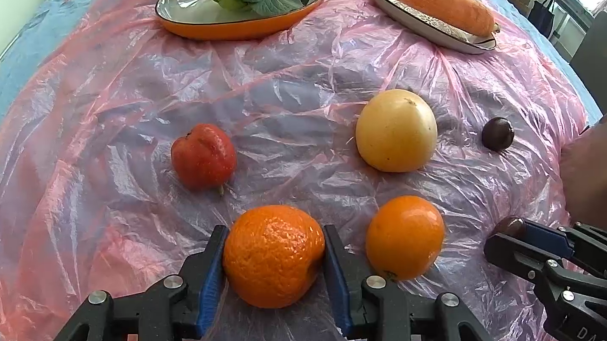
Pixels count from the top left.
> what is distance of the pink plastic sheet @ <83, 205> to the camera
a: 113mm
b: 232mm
a
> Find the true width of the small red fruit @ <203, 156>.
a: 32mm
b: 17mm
a
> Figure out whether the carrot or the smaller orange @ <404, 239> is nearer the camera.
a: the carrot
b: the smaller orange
b
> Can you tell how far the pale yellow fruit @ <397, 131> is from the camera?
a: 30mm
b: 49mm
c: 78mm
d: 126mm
d
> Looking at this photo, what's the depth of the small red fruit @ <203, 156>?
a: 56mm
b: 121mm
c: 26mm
b
